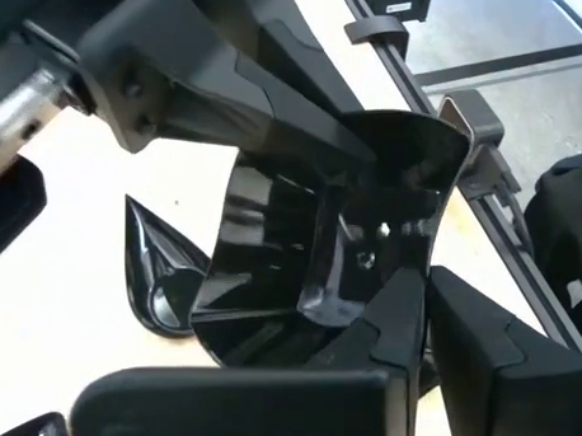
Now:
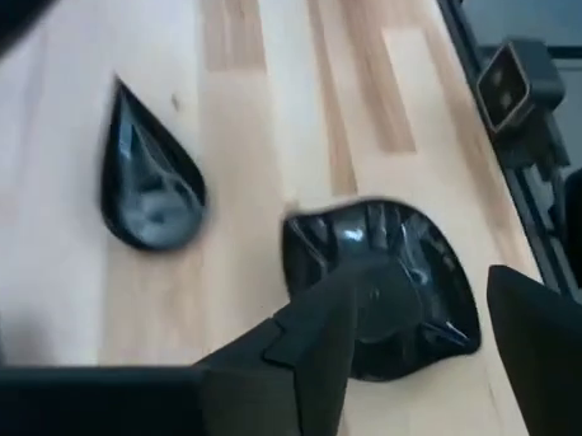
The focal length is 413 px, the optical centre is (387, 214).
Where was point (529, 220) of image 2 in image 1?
[498, 240]
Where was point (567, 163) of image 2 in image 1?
[518, 188]
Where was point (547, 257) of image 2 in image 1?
[520, 270]
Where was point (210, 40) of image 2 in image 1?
hidden
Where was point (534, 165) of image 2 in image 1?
[493, 193]
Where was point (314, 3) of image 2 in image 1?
hidden
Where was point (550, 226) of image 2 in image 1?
[518, 242]
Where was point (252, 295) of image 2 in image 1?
hidden
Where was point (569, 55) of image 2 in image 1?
[525, 62]
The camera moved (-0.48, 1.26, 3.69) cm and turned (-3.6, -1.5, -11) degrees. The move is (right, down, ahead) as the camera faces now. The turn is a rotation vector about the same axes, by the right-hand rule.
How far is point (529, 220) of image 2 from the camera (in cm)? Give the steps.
In image 1: (498, 240)
Lens distortion: small
Without the rotation = (498, 240) rotated by (3.6, 1.5, 11) degrees = (505, 236)
Parallax in x = 505 - 529 = -24 px
Pixels from centre = 505 - 387 = 118 px
Depth = (focal length * move right - pixels from centre * move ahead) / parallax = (413 * (-0.48) - 118 * 3.69) / (-24) = (-198.24 - 435.42) / (-24) = -633.66 / (-24) = 26.4 cm
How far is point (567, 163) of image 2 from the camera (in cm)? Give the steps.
In image 1: (518, 188)
Lens distortion: small
Without the rotation = (518, 188) rotated by (3.6, 1.5, 11) degrees = (536, 189)
Parallax in x = 536 - 567 = -31 px
Pixels from centre = 536 - 387 = 149 px
Depth = (focal length * move right - pixels from centre * move ahead) / parallax = (413 * (-0.48) - 149 * 3.69) / (-31) = (-198.24 - 549.81) / (-31) = -748.05 / (-31) = 24.1 cm
